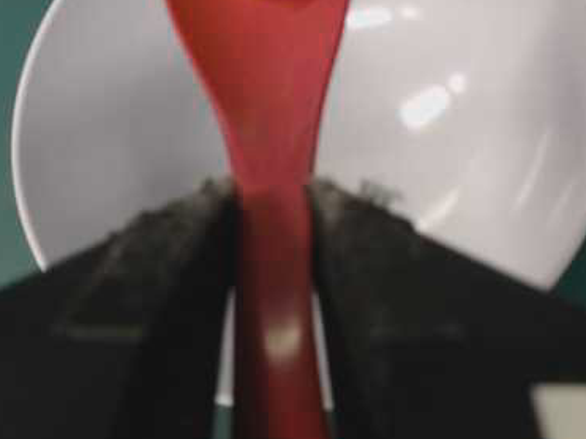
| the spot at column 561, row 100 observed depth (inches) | 10.4 |
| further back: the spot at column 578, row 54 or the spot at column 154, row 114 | spot at column 154, row 114 |
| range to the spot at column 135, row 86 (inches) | 11.9 |
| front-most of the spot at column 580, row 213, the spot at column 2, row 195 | spot at column 580, row 213 |
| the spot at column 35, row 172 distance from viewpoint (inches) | 10.5 |
